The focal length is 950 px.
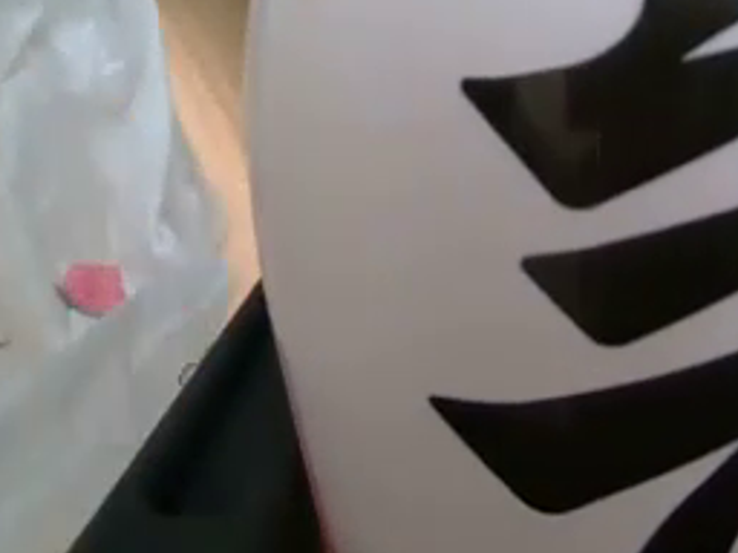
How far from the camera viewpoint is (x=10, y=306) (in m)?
0.33

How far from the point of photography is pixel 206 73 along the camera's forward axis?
2.087 ft

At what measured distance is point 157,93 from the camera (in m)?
0.33

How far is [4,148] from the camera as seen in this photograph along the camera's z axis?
0.33m

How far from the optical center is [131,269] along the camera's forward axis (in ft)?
1.02

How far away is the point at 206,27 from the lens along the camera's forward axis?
25.32 inches

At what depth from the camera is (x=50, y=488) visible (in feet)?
0.67

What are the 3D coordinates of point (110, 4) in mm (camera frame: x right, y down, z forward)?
(-83, -91, 335)

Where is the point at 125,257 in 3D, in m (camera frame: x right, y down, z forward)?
(-0.075, -0.006, 0.319)

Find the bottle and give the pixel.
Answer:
(681, 243)

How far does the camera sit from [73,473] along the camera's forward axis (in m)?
0.21
